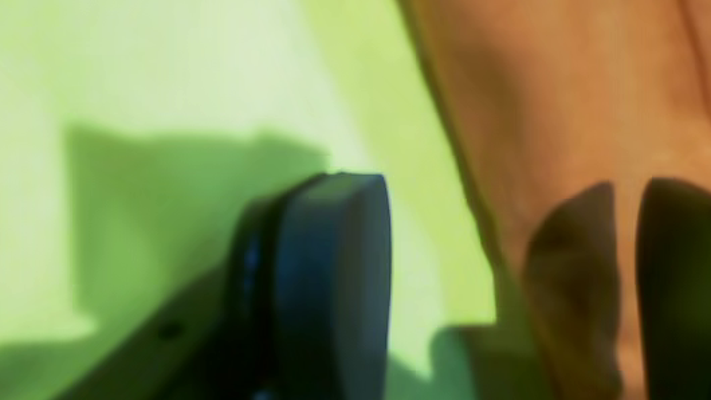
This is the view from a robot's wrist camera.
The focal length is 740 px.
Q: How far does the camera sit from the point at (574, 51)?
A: It's 12.3 centimeters away.
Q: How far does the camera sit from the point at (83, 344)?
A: It's 13.5 centimeters away.
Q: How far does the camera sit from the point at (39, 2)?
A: It's 11.9 centimeters away.
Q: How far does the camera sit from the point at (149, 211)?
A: It's 13.0 centimeters away.
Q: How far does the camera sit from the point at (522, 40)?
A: It's 12.0 centimeters away.
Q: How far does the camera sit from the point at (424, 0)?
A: It's 12.3 centimeters away.
